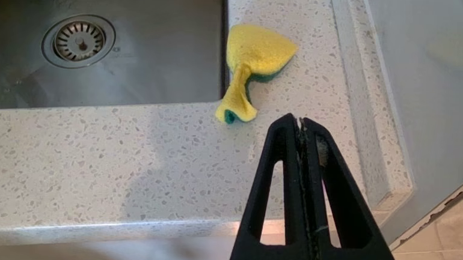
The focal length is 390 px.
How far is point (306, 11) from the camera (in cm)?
34.2
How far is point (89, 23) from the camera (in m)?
0.634
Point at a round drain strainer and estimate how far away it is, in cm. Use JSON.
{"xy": [77, 44], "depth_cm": 61.3}
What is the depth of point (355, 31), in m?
0.273
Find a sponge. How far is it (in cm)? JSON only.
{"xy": [261, 50], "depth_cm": 29.5}
